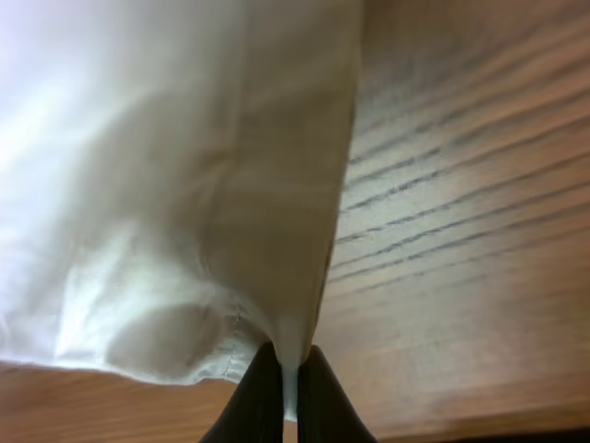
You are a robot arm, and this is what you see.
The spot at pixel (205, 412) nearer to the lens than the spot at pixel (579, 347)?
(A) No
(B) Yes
A

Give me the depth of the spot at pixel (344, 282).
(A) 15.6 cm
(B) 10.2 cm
A

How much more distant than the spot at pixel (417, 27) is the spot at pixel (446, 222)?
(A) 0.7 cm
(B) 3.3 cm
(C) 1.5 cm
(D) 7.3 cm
B

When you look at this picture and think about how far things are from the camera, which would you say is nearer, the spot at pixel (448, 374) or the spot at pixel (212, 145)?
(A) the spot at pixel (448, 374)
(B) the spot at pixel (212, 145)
B

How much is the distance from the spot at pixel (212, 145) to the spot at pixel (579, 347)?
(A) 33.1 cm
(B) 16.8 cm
B

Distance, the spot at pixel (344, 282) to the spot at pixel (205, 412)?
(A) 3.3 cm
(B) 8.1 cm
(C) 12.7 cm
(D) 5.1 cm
C

